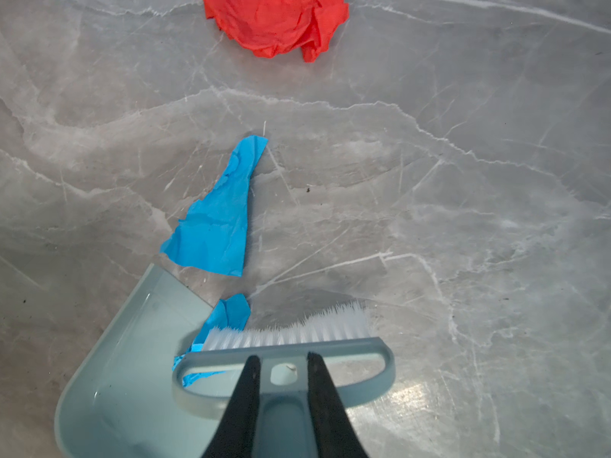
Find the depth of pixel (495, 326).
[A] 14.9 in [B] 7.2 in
[B] 7.2 in
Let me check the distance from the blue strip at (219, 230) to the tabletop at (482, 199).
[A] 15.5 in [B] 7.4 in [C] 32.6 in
[B] 7.4 in
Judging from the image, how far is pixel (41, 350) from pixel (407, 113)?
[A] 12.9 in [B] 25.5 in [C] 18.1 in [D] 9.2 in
[A] 12.9 in
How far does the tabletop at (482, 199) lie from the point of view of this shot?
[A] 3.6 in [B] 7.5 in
[B] 7.5 in
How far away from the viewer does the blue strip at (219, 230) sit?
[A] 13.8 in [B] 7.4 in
[B] 7.4 in
